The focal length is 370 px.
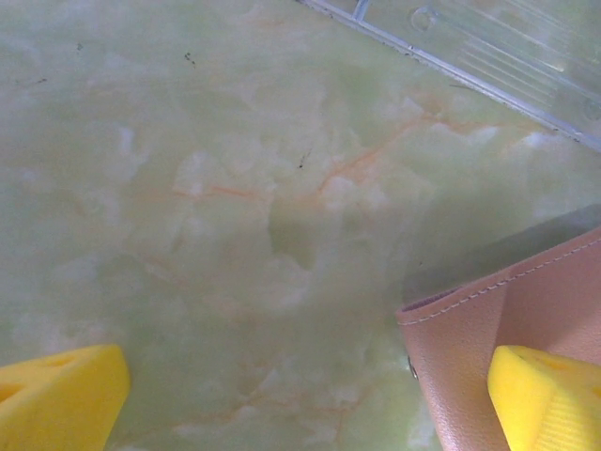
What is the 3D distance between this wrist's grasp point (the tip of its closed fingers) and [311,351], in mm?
7

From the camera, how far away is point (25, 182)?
0.10 meters

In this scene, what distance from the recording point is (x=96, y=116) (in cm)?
9.8

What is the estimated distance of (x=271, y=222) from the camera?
0.10 meters

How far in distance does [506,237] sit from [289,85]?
78mm

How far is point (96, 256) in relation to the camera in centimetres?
9.6

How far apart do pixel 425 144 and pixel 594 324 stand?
2.60 inches

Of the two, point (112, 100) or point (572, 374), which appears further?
point (112, 100)

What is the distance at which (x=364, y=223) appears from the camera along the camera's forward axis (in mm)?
105

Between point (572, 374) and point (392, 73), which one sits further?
point (392, 73)

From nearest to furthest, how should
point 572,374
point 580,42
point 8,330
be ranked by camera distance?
point 572,374, point 8,330, point 580,42

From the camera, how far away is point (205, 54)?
103 mm

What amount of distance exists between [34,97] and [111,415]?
8.4 centimetres

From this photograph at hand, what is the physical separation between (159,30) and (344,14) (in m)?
0.05

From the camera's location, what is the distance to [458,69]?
112 millimetres

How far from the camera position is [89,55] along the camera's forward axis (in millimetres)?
99

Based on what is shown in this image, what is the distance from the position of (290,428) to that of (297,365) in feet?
0.06

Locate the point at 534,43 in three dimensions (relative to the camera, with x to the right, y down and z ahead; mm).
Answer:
(74, -58, 116)

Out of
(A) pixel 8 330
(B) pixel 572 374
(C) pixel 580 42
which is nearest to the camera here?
(B) pixel 572 374

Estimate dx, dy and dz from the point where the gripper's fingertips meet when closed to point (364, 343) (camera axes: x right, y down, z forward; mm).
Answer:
(17, 3, 7)

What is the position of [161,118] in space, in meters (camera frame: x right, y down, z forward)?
(-0.038, -0.029, 0.100)

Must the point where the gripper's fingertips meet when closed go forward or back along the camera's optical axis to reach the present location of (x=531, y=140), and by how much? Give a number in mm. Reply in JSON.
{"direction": "forward", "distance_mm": 18}

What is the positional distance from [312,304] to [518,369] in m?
0.05

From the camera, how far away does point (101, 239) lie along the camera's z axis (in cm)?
9.6

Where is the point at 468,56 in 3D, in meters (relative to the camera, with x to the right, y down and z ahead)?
(0.052, -0.052, 0.113)

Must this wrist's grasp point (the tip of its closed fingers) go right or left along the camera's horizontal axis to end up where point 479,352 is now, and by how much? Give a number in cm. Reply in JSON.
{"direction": "right", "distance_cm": 4.5}
